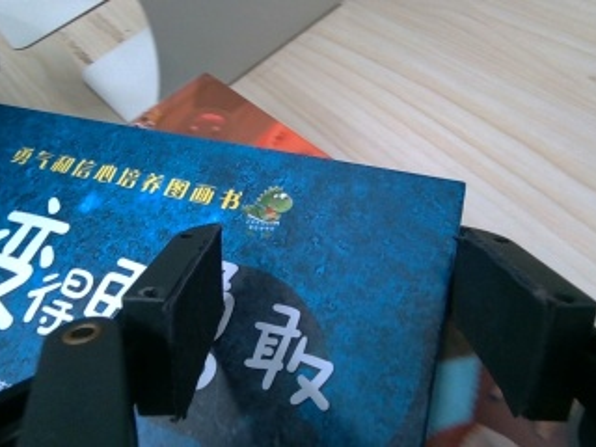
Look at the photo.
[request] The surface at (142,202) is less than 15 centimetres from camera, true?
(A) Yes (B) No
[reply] (A)
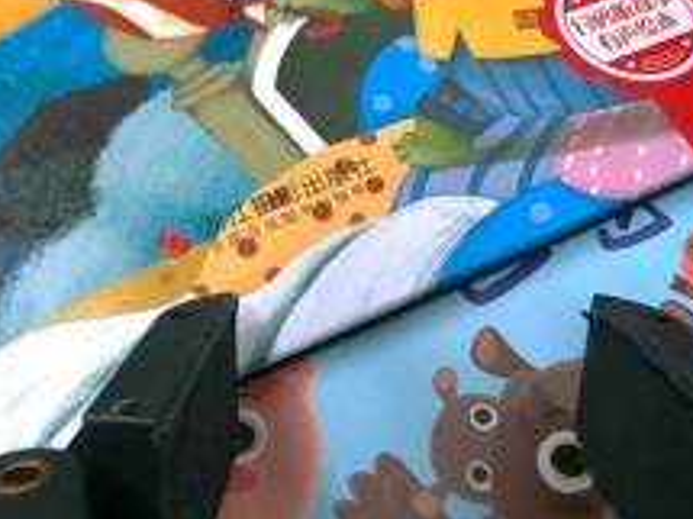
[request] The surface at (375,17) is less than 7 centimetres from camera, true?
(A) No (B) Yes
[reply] (A)
